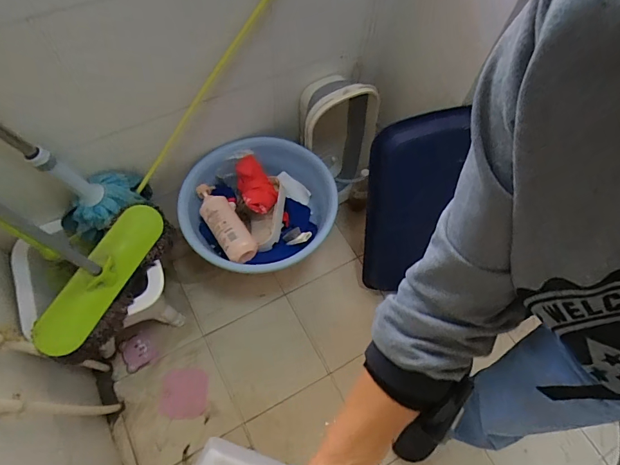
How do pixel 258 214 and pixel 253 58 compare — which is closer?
pixel 253 58

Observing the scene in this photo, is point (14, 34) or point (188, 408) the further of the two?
point (188, 408)

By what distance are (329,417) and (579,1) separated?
1191 millimetres

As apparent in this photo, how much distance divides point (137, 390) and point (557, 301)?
1278 millimetres

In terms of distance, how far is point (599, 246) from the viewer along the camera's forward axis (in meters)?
0.27

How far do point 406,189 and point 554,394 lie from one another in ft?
2.25

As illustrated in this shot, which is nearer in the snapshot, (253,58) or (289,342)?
(253,58)

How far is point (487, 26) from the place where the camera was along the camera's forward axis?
149.3cm

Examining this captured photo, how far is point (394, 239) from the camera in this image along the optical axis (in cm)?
129.4

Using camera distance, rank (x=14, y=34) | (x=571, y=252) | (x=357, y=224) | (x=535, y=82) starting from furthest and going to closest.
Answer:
1. (x=357, y=224)
2. (x=14, y=34)
3. (x=571, y=252)
4. (x=535, y=82)

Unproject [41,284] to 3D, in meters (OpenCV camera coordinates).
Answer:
(-0.746, 0.146, 1.079)

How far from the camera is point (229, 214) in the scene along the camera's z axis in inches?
41.99

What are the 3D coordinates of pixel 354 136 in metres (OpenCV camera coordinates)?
(0.175, -0.377, 1.522)

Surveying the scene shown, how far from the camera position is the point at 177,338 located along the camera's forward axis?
1.30 meters

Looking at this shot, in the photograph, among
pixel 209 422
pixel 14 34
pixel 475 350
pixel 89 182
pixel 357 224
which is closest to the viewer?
pixel 475 350

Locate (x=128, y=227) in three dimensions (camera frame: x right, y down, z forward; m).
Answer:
(-0.457, -0.012, 0.977)

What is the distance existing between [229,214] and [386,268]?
59.4 cm

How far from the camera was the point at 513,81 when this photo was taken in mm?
263

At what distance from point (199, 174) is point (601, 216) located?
1.00 meters

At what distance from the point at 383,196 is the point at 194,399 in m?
0.87

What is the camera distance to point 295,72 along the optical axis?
114.5 cm

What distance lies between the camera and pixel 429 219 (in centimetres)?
123.1

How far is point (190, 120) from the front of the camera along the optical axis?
1069 millimetres
